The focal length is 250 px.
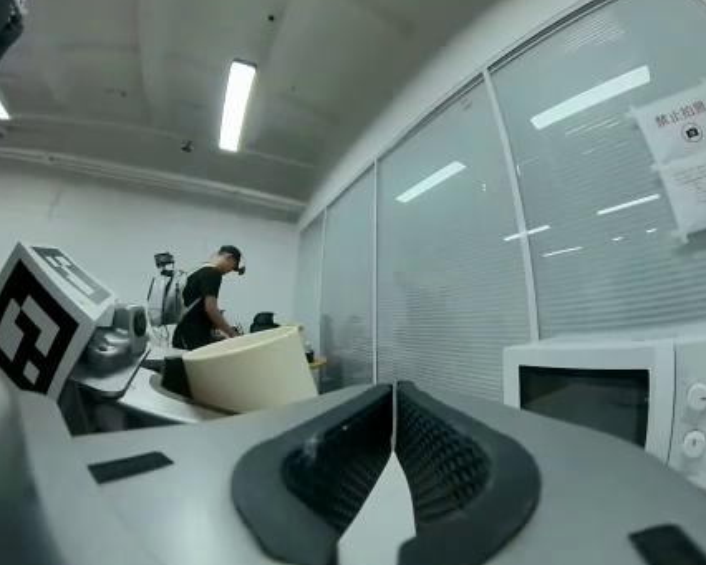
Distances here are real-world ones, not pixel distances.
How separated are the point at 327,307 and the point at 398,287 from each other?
114.0 cm

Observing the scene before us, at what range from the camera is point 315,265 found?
2943 mm

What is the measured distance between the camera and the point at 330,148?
9.731ft

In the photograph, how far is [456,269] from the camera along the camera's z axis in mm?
1115

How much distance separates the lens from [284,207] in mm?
3620

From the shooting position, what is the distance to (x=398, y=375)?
4.708 feet

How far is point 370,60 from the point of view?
1985mm

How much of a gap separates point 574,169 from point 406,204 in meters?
0.986

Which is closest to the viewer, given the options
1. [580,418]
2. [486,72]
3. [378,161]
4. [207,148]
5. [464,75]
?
[580,418]

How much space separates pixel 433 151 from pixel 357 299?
1.195m

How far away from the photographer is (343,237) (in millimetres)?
2314

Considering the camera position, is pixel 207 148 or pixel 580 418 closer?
pixel 580 418

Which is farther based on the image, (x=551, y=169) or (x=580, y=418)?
(x=551, y=169)

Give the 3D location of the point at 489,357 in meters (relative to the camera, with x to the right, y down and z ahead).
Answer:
(0.546, 0.315, 0.915)

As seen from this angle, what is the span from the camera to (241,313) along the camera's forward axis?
3.441m

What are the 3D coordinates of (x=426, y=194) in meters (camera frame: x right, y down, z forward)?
(0.416, -0.505, 1.342)

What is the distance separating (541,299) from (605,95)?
2.655 ft

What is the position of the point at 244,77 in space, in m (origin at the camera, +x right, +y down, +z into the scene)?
(-0.911, -1.566, 1.567)

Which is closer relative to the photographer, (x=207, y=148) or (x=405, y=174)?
(x=405, y=174)

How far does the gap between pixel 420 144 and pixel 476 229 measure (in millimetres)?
775

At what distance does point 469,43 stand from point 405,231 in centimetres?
128.5

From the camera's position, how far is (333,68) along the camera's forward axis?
214.4cm

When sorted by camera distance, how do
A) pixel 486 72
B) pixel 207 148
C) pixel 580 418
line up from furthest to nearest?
pixel 207 148 → pixel 486 72 → pixel 580 418
